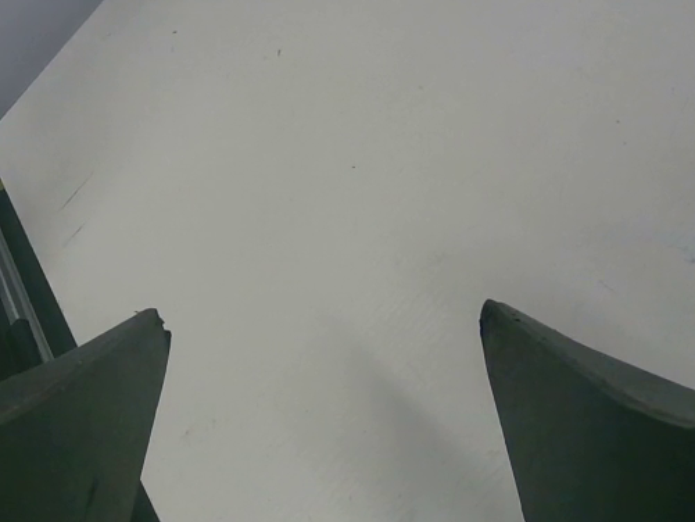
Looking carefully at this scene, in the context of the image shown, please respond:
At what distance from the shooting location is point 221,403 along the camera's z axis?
329 millimetres

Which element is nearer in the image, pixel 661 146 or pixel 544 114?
pixel 661 146

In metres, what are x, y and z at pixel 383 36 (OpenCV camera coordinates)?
(0.025, -0.158, 0.381)

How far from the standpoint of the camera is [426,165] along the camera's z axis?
327 mm

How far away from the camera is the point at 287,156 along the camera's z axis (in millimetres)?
379

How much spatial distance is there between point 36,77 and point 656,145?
0.650m

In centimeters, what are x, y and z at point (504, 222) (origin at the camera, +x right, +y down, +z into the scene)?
(8.4, -2.1, 29.3)

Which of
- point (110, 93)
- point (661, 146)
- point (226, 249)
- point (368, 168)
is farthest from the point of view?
point (110, 93)

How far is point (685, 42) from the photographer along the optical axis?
0.287 meters

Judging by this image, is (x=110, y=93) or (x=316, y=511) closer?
(x=316, y=511)

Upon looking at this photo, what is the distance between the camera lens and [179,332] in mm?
363

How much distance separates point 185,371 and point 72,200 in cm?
22.5

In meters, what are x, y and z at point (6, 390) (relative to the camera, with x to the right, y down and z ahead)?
(-0.058, 0.022, 0.089)

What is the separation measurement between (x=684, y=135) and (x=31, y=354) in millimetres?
463

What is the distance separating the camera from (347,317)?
1.028ft

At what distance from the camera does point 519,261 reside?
283 millimetres

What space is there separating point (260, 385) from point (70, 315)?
19.5cm

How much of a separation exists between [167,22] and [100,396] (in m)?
0.498

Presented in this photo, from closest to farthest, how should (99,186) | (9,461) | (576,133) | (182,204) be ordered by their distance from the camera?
(9,461) < (576,133) < (182,204) < (99,186)

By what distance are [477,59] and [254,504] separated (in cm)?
29.5

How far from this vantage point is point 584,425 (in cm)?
9.2

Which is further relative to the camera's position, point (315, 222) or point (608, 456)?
point (315, 222)

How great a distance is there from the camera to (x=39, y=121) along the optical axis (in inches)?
21.68
